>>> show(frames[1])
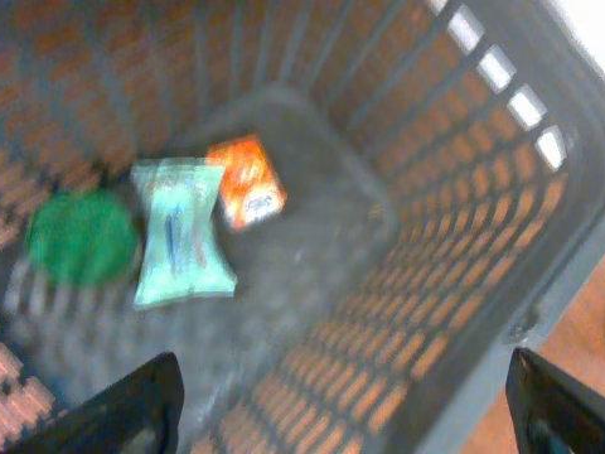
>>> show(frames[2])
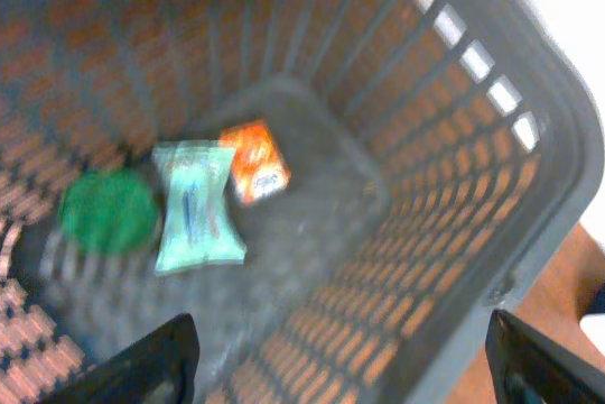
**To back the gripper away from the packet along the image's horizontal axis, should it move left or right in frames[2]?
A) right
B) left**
A

